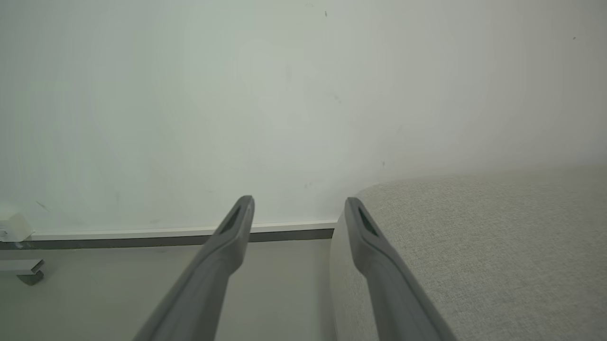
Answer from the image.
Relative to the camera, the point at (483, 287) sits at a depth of 0.194 metres.
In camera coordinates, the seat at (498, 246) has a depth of 0.222 metres.
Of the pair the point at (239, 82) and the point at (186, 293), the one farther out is the point at (239, 82).
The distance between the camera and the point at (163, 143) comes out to 0.584 metres.
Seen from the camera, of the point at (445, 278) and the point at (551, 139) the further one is the point at (551, 139).
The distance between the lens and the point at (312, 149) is 0.595 metres.
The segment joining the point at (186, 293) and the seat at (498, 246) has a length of 0.278 metres.
